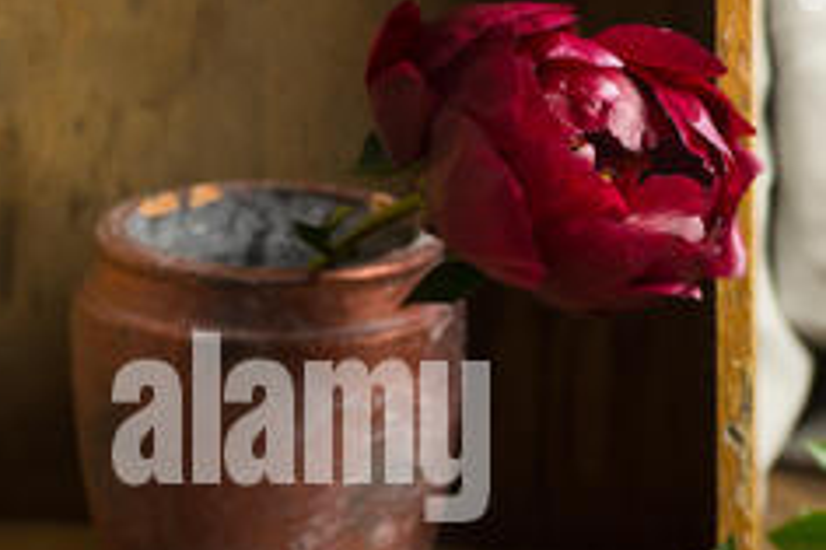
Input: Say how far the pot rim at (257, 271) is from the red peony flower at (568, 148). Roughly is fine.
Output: Straight line: 0.14 meters.
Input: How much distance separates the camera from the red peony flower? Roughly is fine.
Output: I'd estimate 1.01 meters.
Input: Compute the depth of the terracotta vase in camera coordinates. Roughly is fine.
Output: The terracotta vase sits about 1.13 meters away.
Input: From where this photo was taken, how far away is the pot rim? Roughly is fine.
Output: I'd estimate 1.11 meters.
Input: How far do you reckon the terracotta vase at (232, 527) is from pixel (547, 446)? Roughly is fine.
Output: Roughly 0.19 meters in a straight line.
